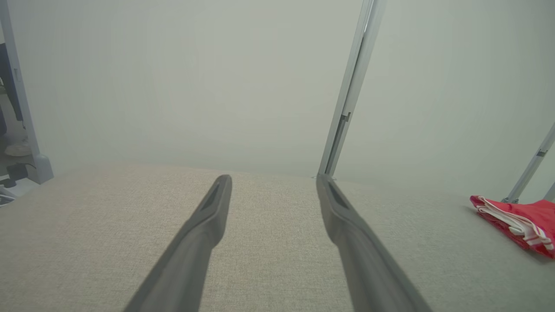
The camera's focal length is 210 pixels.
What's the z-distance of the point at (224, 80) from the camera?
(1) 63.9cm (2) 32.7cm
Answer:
1
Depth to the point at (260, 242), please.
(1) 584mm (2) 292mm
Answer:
2
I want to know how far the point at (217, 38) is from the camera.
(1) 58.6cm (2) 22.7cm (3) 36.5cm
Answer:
1
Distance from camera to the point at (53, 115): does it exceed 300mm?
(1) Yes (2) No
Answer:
1
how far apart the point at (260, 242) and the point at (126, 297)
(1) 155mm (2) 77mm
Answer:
1
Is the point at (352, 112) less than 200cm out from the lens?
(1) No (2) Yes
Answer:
2
